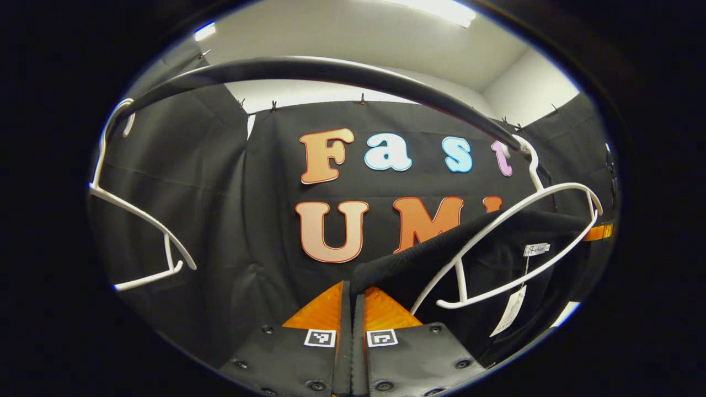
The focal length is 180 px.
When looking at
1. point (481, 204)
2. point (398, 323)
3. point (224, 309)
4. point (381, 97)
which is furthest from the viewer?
point (381, 97)

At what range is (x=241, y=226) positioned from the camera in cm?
65.9

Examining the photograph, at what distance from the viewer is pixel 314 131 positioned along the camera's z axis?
0.85 m

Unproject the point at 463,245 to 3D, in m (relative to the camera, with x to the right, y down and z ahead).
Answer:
(0.109, 0.050, 0.144)

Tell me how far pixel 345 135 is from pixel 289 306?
1.00 metres

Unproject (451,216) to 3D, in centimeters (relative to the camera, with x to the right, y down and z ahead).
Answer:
(42.6, 7.9, 67.4)

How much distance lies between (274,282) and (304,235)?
31.4cm

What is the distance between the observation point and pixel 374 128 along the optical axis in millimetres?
842

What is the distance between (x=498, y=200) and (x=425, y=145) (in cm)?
50.1

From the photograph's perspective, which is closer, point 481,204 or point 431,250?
point 431,250

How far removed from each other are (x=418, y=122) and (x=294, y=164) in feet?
2.36

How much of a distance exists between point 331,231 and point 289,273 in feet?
1.05

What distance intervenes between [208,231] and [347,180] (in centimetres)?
62.0

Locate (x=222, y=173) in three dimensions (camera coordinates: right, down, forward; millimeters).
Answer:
(-567, -133, 607)

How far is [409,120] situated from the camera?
33.82 inches

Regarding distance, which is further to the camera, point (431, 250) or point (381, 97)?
point (381, 97)

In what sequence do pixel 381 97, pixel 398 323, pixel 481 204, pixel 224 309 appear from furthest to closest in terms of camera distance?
pixel 381 97
pixel 481 204
pixel 224 309
pixel 398 323

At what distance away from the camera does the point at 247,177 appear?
75.1 cm

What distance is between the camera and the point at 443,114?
0.87 meters

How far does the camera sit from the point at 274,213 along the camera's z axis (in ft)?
2.48

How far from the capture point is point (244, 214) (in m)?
0.69

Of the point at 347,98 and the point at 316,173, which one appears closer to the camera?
the point at 316,173

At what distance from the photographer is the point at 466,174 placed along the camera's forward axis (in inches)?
28.59
